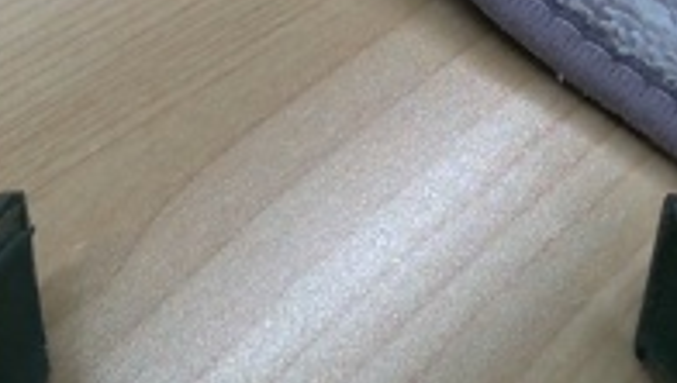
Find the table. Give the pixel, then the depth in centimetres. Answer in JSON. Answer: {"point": [322, 336], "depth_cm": 10.4}
